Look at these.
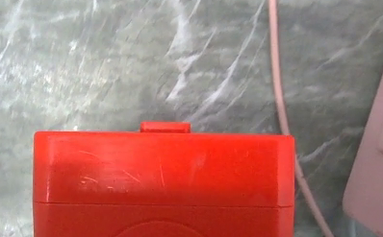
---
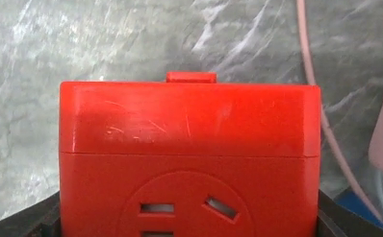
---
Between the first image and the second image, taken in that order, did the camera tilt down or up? down
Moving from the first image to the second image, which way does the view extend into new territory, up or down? down
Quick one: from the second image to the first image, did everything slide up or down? down
